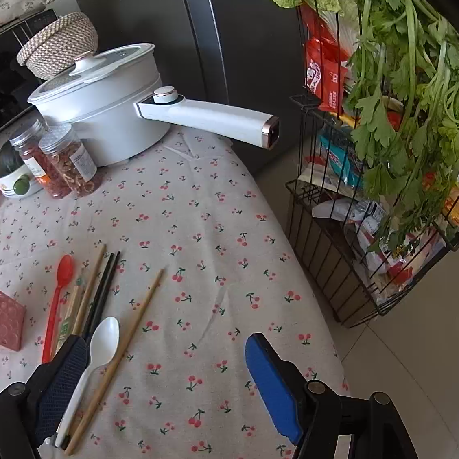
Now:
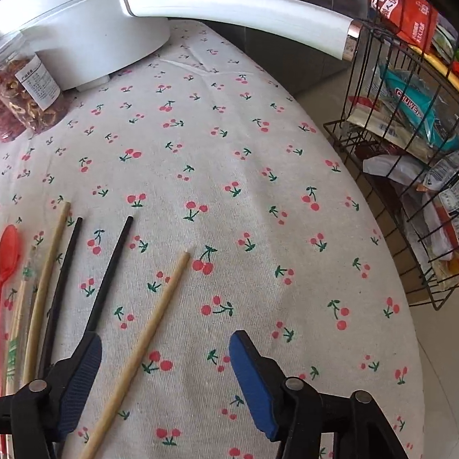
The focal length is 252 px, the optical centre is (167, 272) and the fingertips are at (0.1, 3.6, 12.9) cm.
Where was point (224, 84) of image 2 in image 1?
[202, 168]
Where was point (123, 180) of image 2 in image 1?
[137, 232]
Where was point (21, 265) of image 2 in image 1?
[73, 278]
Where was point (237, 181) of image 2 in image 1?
[200, 233]
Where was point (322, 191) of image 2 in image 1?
[250, 235]
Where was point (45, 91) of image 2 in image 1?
[88, 169]
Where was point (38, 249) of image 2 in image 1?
[85, 269]
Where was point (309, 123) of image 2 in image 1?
[253, 191]
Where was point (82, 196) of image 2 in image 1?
[113, 241]
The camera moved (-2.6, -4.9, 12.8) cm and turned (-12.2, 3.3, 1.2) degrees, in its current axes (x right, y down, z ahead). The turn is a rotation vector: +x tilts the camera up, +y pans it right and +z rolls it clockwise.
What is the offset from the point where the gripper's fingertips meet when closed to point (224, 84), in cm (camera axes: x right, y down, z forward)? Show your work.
Same point in image 1: (202, 168)
Lens distortion: too large to triangulate
Estimated depth ≈ 19.1 cm
Right of the camera ≈ 5.6 cm
Down from the camera ≈ -18.3 cm
Offset = (right, down, depth) − fingertips = (5.6, -18.3, 19.1) − (0.1, 3.6, 12.9) = (5.5, -21.9, 6.2) cm
Between the fingers? no
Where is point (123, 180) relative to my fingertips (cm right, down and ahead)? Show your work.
Same point in image 1: (137, 232)
Lens distortion: small
Without the rotation = (137, 232) rotated by (12.2, -3.3, -1.2) degrees = (118, 174)
Parallax in y = 174 − 180 = -6 px, too small to triangulate
Estimated depth ≈ 17.7 cm
Right of the camera ≈ -3.3 cm
Down from the camera ≈ -6.9 cm
Offset = (right, down, depth) − fingertips = (-3.3, -6.9, 17.7) − (0.1, 3.6, 12.9) = (-3.4, -10.5, 4.8) cm
Between the fingers? no
